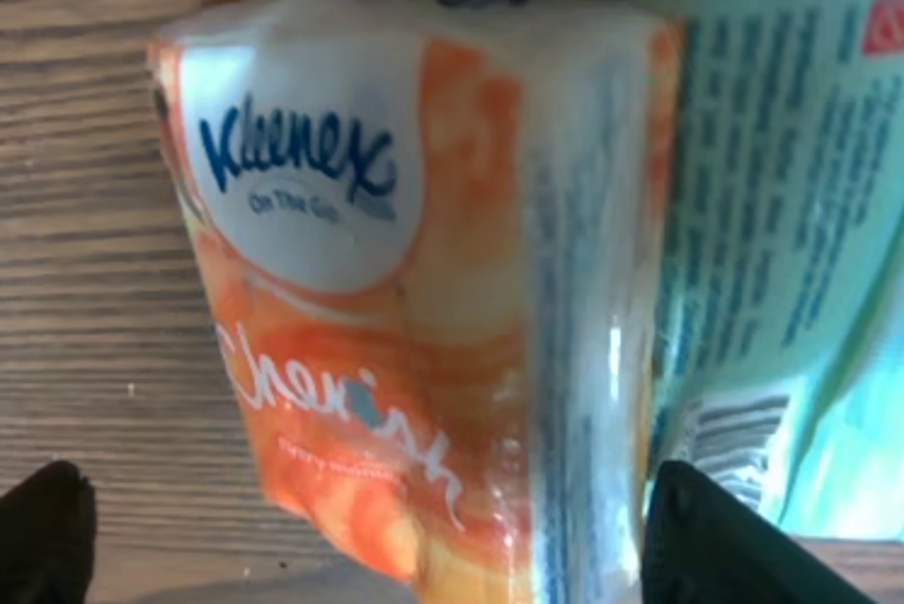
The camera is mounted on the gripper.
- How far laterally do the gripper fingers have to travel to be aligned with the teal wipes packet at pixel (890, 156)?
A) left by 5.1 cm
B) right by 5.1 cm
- B) right by 5.1 cm
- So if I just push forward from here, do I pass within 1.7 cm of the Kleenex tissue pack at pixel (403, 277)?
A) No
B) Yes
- A) No
